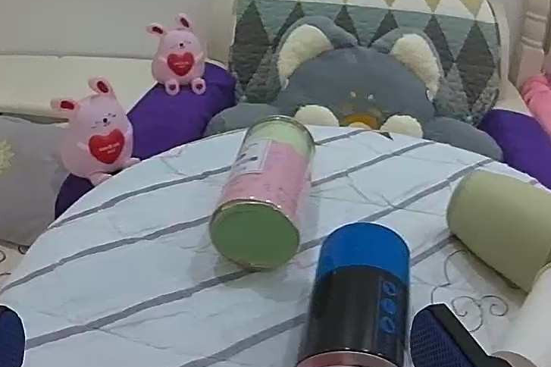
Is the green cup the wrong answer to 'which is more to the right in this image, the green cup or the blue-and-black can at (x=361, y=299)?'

No

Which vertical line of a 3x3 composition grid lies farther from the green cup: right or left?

Left

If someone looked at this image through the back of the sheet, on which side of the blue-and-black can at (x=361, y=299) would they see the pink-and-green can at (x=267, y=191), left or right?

Right

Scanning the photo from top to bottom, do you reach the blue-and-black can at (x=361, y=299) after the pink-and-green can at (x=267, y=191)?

Yes

